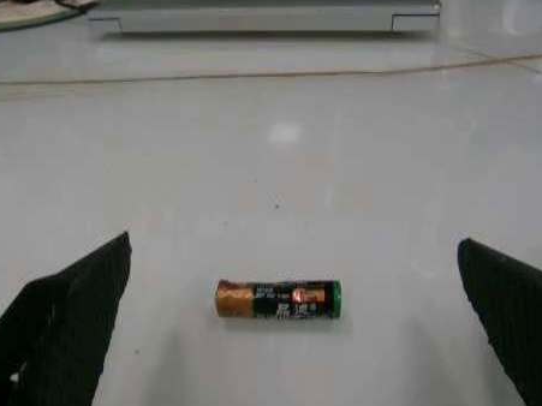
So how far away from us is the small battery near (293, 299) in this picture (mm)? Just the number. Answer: 134
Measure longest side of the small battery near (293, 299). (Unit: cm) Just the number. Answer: 4.3
